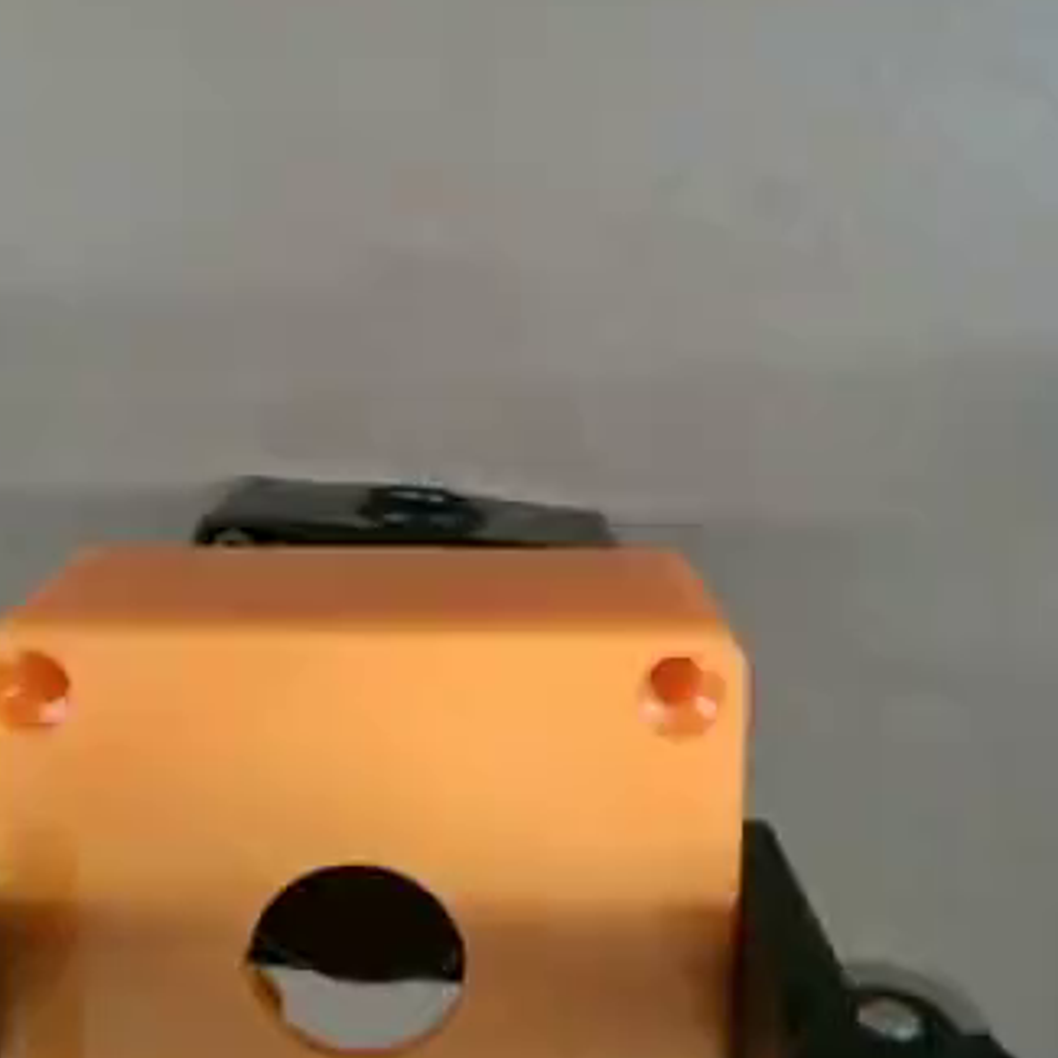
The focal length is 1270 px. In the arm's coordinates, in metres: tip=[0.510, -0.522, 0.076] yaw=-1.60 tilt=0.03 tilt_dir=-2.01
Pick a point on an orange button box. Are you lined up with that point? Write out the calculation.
Orange button box: pixel (356, 864)
Where the gripper would land: (381, 850)
Gap right in the image ≈ -0.001 m
Gap up in the image ≈ 0.014 m
Image right, in the arm's axes = (cos(yaw), sin(yaw)) = (cos(-1.60), sin(-1.60)) = (-0.029, -1.000)
Image up, in the arm's axes = (-sin(yaw), cos(yaw)) = (1.000, -0.029)
Move = gap right · image right + gap up · image up = -0.001 · (-0.029, -1.000) + 0.014 · (1.000, -0.029) = (0.014, 0.001) m
New position = tip + move = (0.510, -0.522) + (0.014, 0.001) = (0.524, -0.521) m
Distance to move = √(0.014² + 0.001²) = 0.014 m
Lined up (within 0.02 m)? 0.014 < 0.02, so yes
